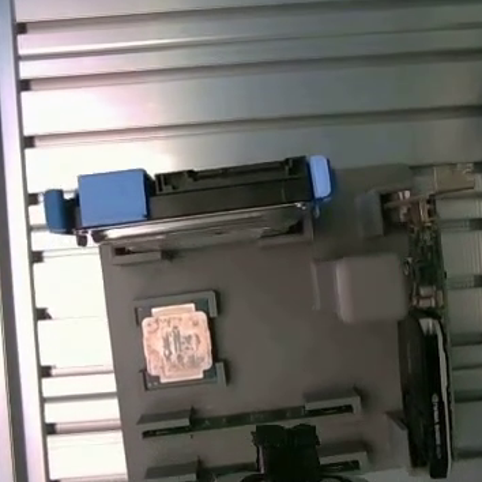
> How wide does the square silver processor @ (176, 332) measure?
Roughly 4.4 cm.
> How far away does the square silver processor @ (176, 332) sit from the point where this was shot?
Roughly 34.8 cm.
